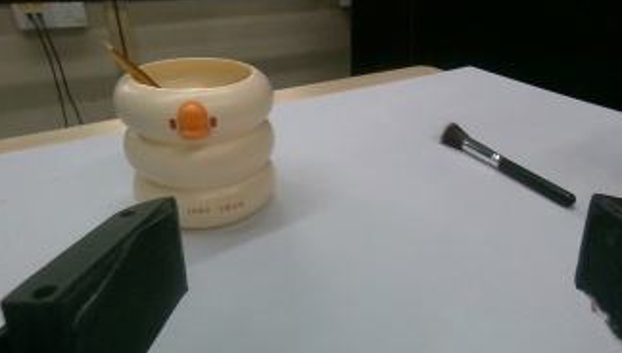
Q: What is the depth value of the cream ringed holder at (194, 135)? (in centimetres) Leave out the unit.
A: 24.6
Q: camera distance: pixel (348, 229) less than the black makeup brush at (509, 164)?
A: yep
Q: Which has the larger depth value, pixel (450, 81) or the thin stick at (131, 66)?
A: pixel (450, 81)
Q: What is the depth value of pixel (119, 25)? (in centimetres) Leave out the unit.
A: 138.6
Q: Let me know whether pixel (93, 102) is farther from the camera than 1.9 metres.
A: nope
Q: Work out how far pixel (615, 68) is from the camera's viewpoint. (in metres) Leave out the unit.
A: 0.980
